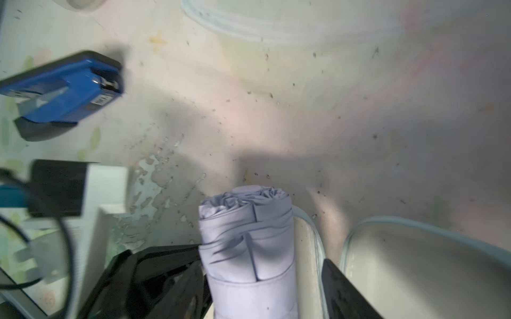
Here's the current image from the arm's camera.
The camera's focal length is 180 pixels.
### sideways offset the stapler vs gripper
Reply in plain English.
For the stapler: 0.216 meters to the left.

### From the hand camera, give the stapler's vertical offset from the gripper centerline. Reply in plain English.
That's 0.070 meters up, gripper frame.

